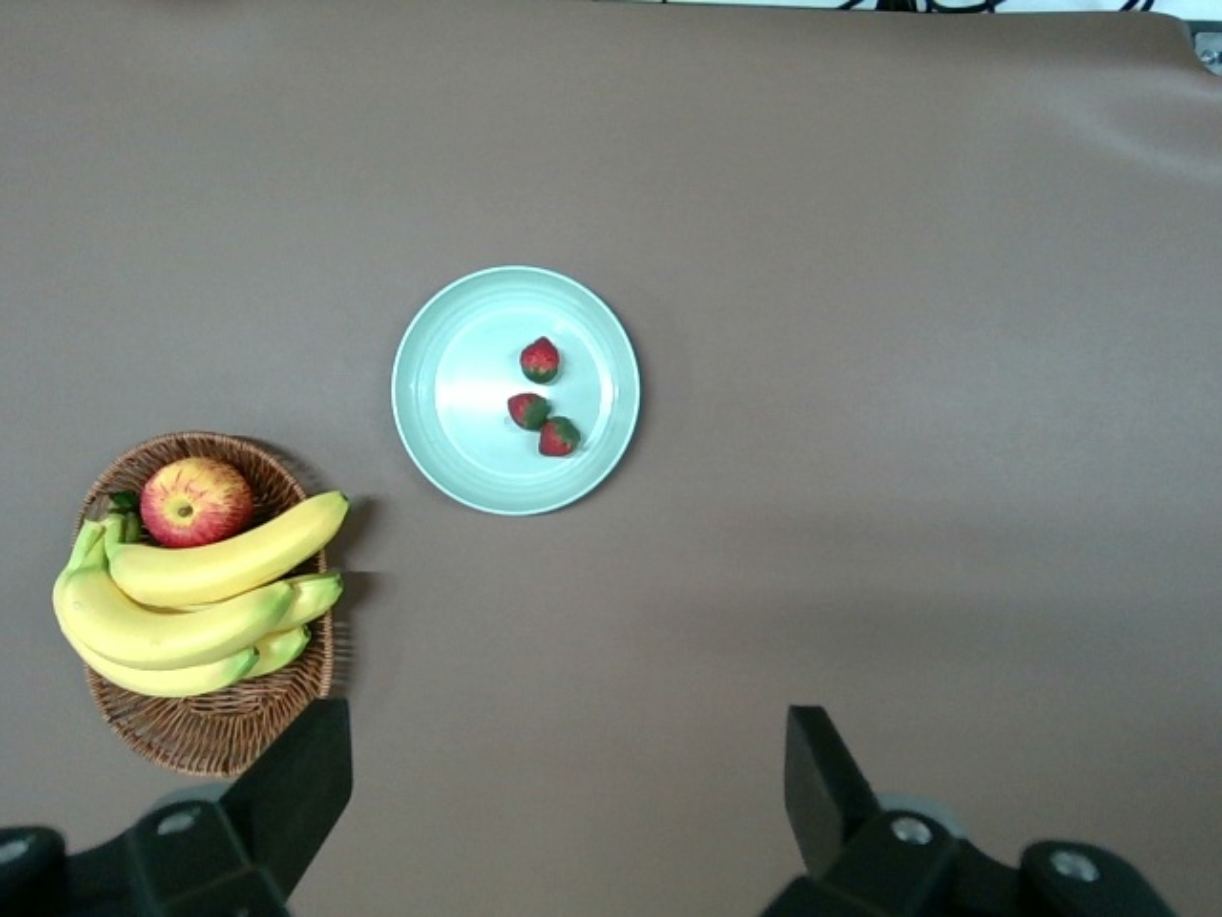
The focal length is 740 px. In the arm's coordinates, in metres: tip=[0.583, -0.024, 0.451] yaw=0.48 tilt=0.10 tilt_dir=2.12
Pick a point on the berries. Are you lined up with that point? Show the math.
Berries: pixel (541, 360)
Spot straight below the gripper: (610, 547)
Gap right in the picture: about -0.051 m
Gap up in the picture: about 0.152 m
Picture right, in the arm's axes = (cos(yaw), sin(yaw)) = (cos(0.48), sin(0.48)) = (0.887, 0.462)
Picture up, in the arm's axes = (-sin(yaw), cos(yaw)) = (-0.462, 0.887)
Move = gap right * picture right + gap up * picture up = -0.051 * (0.887, 0.462) + 0.152 * (-0.462, 0.887) = (-0.115, 0.111) m
New position = tip + move = (0.583, -0.024) + (-0.115, 0.111) = (0.468, 0.087) m
Length of the move = sqrt((-0.115)^2 + 0.111^2) = 0.160 m
Lined up (within 0.02 m)? 0.160 >= 0.02, so no
